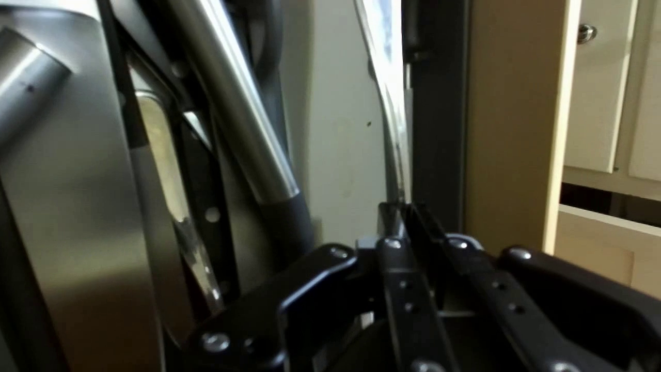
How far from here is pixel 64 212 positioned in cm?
13.8

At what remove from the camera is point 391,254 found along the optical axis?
0.392 ft

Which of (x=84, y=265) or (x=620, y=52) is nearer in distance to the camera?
(x=84, y=265)

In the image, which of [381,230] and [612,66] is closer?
[381,230]

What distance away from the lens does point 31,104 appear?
0.116m

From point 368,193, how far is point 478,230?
0.075 metres

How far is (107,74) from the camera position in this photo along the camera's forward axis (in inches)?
5.19

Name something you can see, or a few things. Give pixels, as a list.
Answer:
- shiny spoon (388, 57)

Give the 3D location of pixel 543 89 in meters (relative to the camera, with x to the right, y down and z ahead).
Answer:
(0.108, -0.050, 0.195)

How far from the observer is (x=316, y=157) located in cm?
22.0

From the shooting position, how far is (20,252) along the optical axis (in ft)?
0.442

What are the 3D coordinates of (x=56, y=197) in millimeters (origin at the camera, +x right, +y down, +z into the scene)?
(-99, 4, 135)

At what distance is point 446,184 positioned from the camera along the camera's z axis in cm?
24.3

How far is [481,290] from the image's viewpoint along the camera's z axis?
3.76 inches

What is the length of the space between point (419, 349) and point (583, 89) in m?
0.715

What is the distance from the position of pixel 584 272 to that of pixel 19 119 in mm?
175

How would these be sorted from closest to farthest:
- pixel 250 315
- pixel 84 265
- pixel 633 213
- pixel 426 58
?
pixel 250 315, pixel 84 265, pixel 426 58, pixel 633 213
